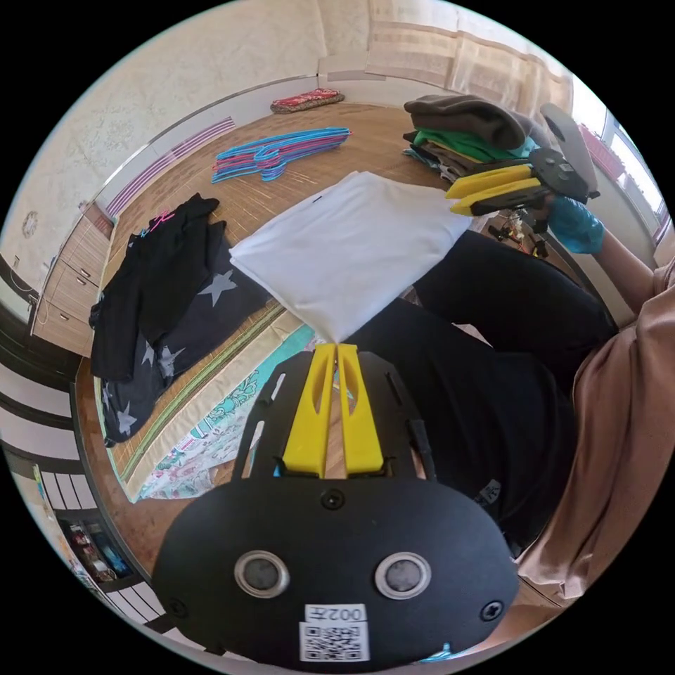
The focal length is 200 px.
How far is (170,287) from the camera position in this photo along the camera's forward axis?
33.8 cm

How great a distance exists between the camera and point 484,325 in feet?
0.987

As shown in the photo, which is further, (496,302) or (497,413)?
(496,302)

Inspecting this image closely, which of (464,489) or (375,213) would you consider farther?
(375,213)

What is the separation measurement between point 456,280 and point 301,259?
0.270 m

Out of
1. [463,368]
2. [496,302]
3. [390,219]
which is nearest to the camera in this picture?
[463,368]

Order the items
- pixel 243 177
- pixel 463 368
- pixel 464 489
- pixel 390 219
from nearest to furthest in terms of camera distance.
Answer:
pixel 464 489 → pixel 463 368 → pixel 390 219 → pixel 243 177

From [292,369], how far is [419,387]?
17.6 cm

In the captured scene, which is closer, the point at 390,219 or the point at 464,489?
the point at 464,489

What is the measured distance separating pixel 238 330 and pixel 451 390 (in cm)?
31.7

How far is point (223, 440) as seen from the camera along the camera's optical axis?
0.360m

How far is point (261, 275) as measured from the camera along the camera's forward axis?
0.994 feet

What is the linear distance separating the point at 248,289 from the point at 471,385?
36.3 centimetres

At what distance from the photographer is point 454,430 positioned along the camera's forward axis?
7.26 inches

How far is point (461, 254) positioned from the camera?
29.3 centimetres

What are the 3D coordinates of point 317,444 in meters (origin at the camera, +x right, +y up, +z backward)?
(-0.009, -0.037, -0.067)

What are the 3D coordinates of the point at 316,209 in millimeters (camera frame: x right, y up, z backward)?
(-49, 265, -343)

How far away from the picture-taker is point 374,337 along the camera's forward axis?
279 millimetres

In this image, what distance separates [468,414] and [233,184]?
0.852 m

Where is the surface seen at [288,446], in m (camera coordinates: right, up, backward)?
(-0.019, -0.037, -0.065)

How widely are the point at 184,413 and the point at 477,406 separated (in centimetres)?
42.5

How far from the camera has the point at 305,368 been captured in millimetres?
100

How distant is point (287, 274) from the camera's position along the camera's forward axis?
0.298m
